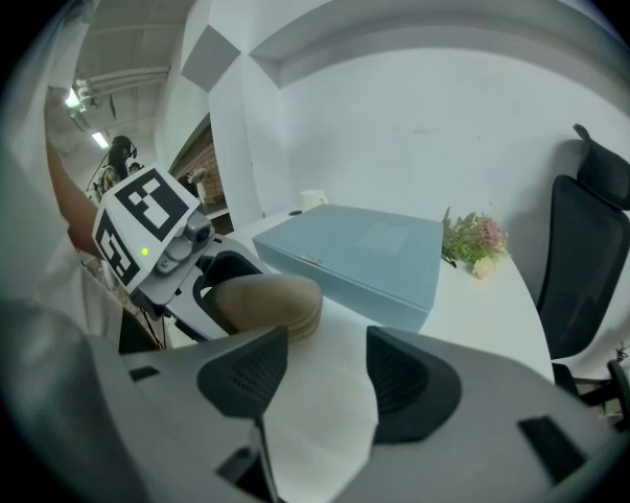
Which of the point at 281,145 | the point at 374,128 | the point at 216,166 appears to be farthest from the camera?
the point at 216,166

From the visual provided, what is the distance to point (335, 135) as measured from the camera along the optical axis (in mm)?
519

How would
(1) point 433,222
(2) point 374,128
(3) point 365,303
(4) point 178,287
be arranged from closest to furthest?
1. (4) point 178,287
2. (3) point 365,303
3. (1) point 433,222
4. (2) point 374,128

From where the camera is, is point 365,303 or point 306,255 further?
point 306,255

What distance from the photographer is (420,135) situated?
14.12 inches

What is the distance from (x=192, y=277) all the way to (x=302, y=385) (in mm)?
159

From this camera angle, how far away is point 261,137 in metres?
0.569

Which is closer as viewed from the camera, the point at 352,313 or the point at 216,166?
the point at 352,313

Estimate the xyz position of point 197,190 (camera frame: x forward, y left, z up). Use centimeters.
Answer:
(139.7, 124.9, 63.9)

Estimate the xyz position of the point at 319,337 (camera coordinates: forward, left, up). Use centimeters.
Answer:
(18.8, -0.5, -11.1)

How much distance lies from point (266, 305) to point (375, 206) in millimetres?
551

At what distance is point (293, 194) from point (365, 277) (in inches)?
27.86

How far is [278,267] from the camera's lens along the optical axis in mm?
302

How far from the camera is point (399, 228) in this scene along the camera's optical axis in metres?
0.279

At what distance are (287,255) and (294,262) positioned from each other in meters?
0.016

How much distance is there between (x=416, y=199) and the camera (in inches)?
18.21

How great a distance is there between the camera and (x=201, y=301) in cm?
13.1

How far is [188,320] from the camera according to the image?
111 millimetres

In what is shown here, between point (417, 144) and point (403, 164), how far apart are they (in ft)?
0.259

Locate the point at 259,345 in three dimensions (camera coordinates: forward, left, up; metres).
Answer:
(0.069, 0.028, -0.047)

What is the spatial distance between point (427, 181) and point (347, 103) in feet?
1.310

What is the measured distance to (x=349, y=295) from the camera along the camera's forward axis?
0.656ft
